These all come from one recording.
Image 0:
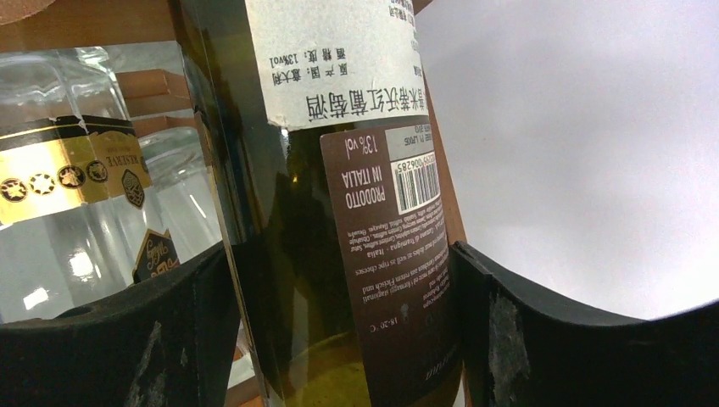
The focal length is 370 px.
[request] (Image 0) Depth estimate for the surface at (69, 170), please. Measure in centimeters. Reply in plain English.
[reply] Roughly 15.0 cm from the viewpoint.
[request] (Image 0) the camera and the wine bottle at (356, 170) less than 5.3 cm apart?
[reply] no
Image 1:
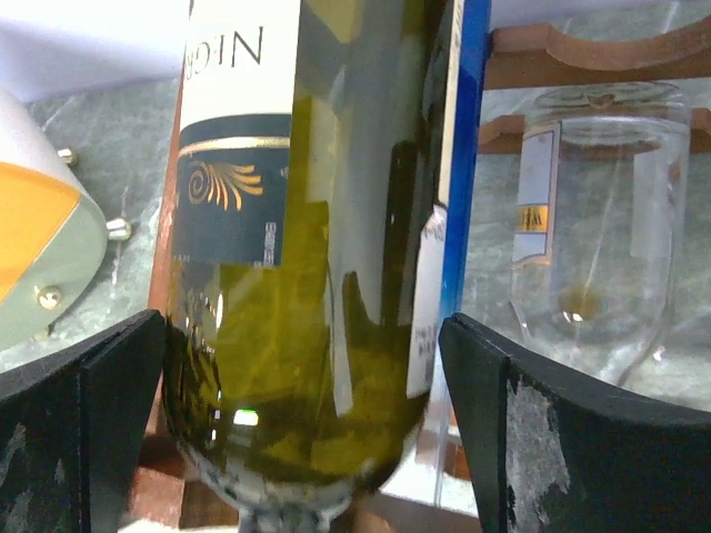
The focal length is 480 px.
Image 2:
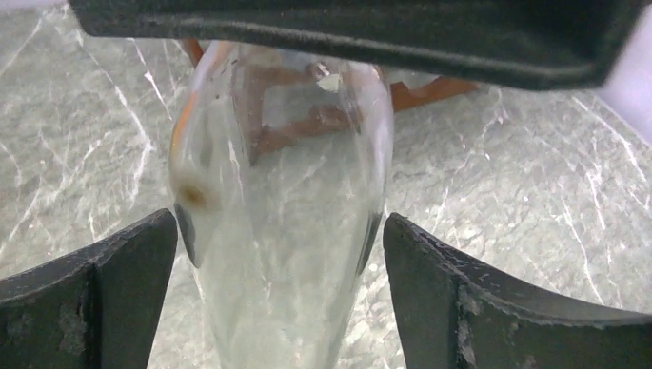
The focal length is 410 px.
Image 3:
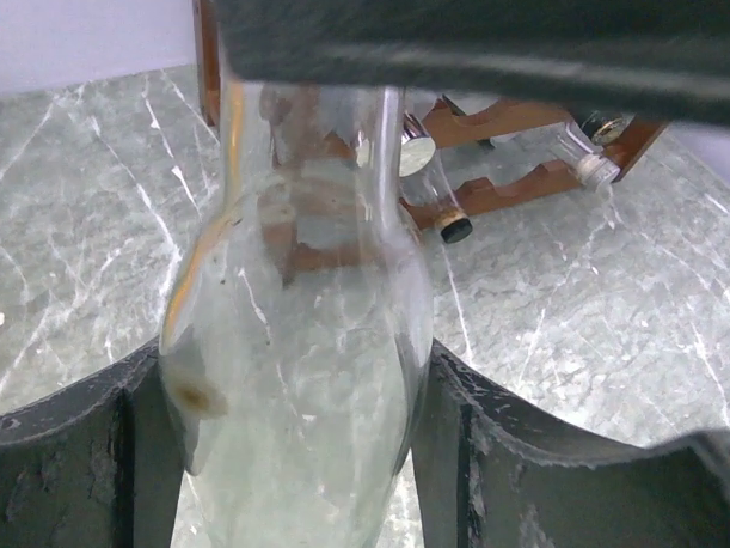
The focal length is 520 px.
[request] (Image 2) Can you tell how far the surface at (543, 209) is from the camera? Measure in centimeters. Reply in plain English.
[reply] Roughly 50.4 cm from the viewpoint.
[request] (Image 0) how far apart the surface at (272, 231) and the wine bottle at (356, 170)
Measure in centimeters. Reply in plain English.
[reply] It's about 2.8 cm.
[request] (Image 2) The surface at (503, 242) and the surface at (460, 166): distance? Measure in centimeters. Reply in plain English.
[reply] Straight line: 10.1 cm.
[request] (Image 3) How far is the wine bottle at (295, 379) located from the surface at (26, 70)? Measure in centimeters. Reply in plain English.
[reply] Roughly 57.8 cm.
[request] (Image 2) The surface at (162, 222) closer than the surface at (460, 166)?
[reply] yes
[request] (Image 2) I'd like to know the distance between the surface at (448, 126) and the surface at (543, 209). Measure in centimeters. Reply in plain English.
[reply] roughly 14.9 cm
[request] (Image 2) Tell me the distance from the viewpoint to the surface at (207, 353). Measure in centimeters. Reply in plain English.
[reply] Its depth is about 33.6 cm.
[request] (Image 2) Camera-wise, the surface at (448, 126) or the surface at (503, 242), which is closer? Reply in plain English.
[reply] It looks like the surface at (503, 242) is nearer.
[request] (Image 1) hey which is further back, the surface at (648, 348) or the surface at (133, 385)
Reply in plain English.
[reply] The surface at (648, 348), it's more distant.
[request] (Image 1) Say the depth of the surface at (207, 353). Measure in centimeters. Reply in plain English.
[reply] The surface at (207, 353) sits about 11.0 cm away.
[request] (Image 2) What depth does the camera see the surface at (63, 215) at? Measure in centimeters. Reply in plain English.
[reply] 36.3 cm, roughly.
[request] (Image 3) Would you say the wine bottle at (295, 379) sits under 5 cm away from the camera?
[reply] no
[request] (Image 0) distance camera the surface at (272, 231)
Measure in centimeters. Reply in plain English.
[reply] Close to 9.7 cm.
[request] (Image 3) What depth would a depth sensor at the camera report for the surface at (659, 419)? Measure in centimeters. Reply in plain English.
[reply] The depth is 44.9 cm.
